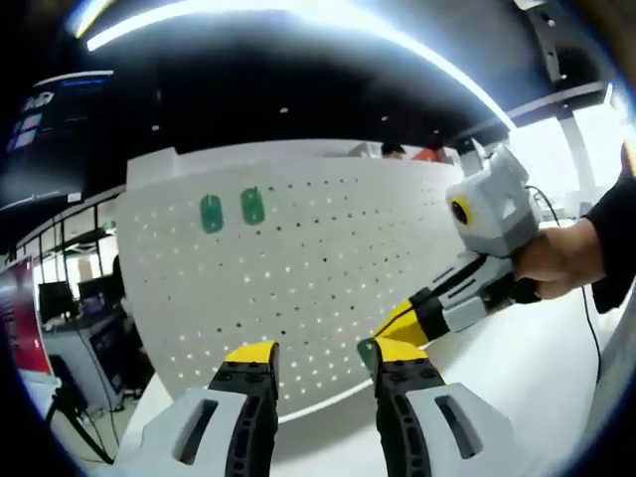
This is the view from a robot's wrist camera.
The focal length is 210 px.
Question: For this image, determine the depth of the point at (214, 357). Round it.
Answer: about 21 centimeters

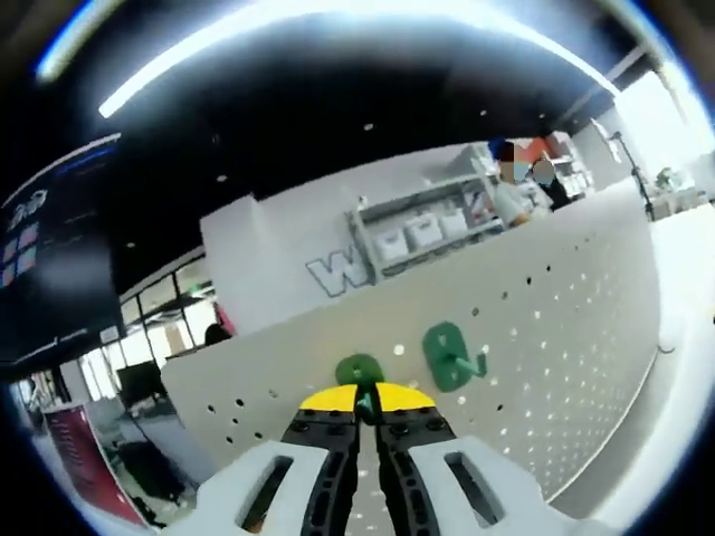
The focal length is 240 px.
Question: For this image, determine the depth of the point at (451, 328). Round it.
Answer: about 13 centimeters

